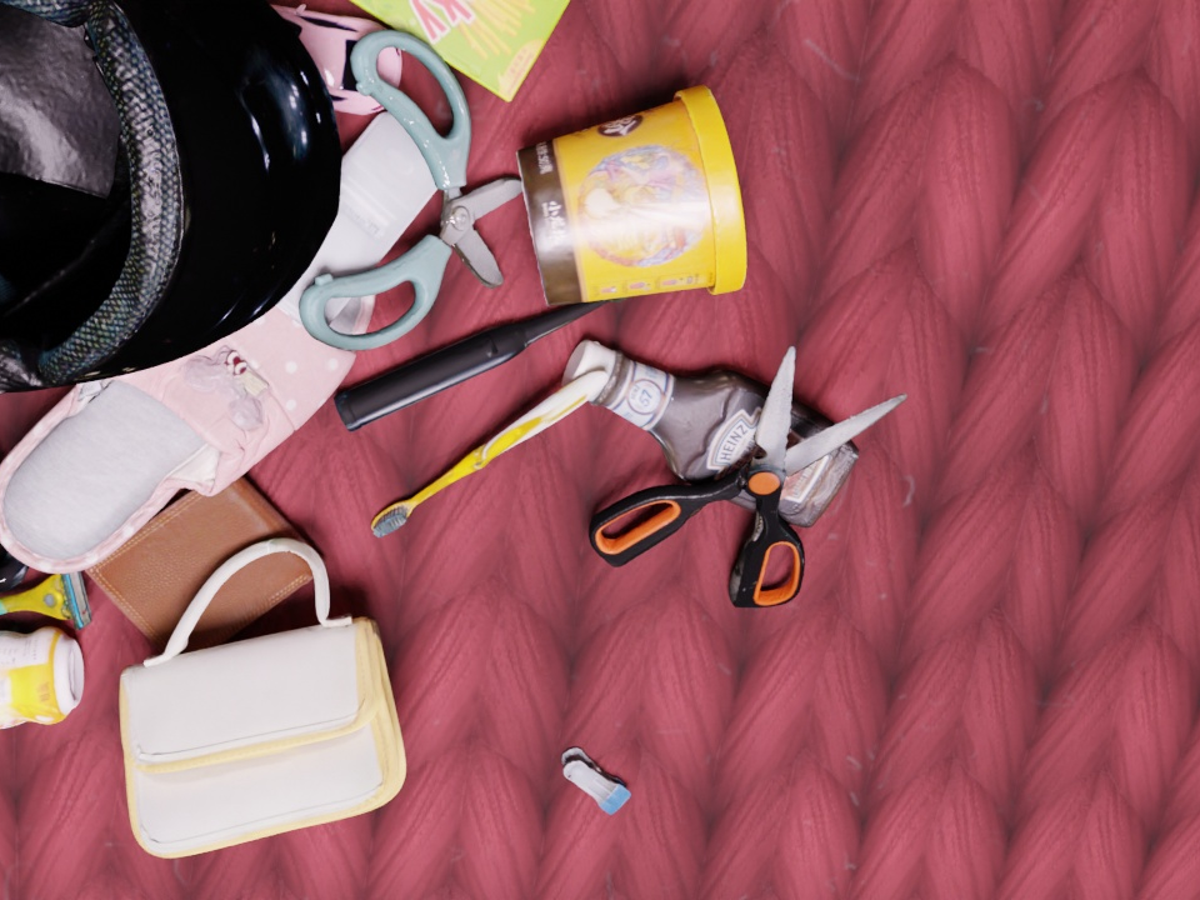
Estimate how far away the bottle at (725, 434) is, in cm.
74.8
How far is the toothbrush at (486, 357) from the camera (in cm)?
72.6
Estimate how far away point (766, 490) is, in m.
0.727
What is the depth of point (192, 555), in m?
0.734
